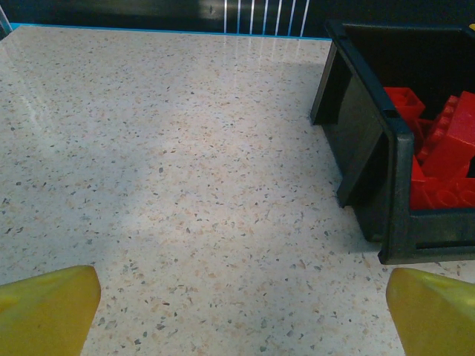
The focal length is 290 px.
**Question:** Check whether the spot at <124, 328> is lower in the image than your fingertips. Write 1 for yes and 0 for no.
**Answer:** 1

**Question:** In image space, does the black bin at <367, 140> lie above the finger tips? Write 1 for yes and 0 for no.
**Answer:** 1

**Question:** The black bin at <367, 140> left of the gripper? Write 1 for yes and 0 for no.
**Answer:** 0

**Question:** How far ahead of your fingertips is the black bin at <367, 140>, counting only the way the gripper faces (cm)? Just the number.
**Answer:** 9.2

